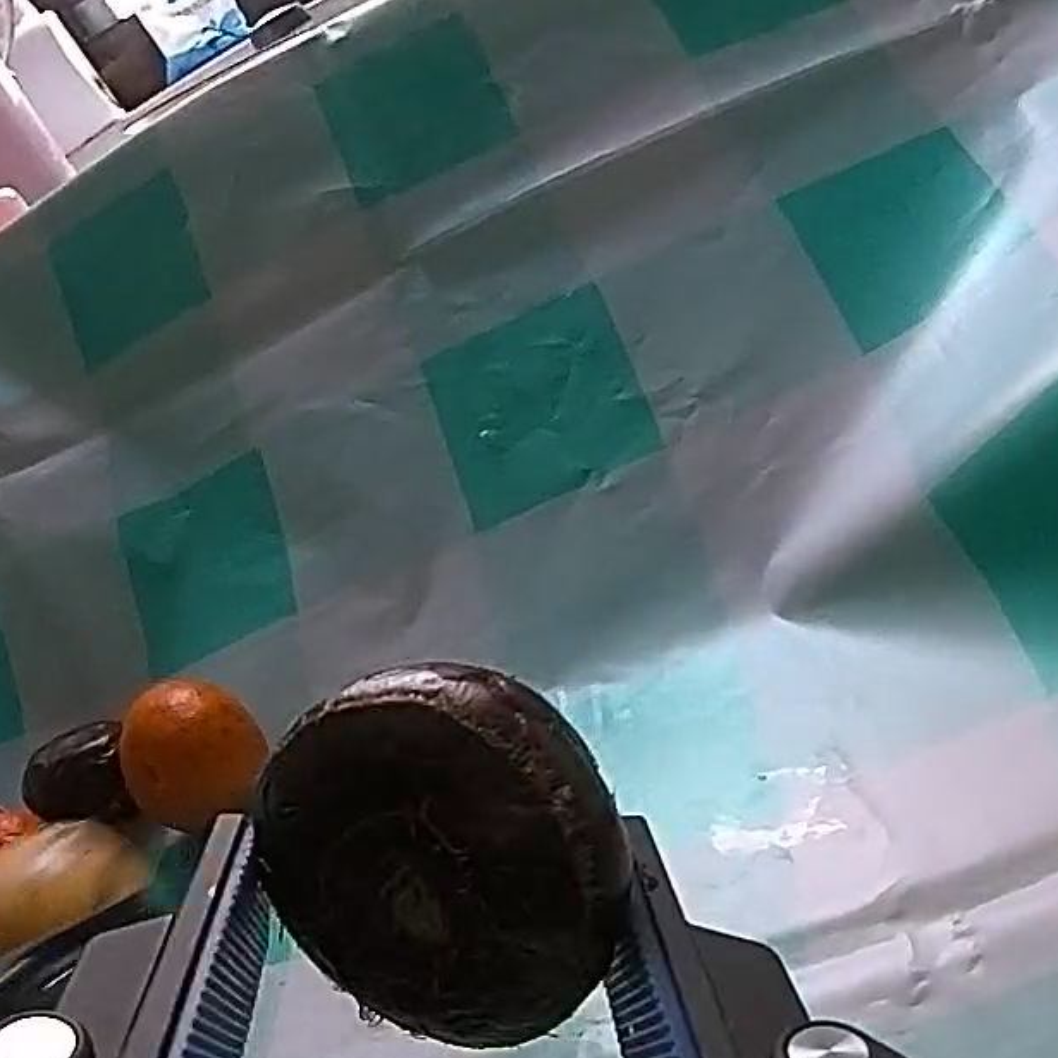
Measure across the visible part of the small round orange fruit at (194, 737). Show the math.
Physical size ≈ 4.0 cm
Endpoints: (160, 820), (216, 685)
Apparent size = sqrt((216 - 160)^2 + (820 - 685)^2) = 146 px
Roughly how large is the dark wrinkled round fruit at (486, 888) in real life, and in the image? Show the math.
Physical size ≈ 4.1 cm
Endpoints: (311, 713), (589, 991)
Apparent size = sqrt((589 - 311)^2 + (991 - 713)^2) = 393 px
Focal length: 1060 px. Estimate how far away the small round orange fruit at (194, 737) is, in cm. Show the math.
Depth = focal length * physical size / apparent size = 1060 * 4.0 / 146 = 29.0 cm
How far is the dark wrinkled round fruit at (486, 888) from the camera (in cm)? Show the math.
Depth = focal length * physical size / apparent size = 1060 * 4.1 / 393 = 11.1 cm
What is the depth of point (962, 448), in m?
0.20
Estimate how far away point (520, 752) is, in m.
0.10
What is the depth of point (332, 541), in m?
0.30
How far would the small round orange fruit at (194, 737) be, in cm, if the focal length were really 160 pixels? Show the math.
Depth = focal length * physical size / apparent size = 160 * 4.0 / 146 = 4.4 cm
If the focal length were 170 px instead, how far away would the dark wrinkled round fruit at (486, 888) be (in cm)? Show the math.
Depth = focal length * physical size / apparent size = 170 * 4.1 / 393 = 1.8 cm
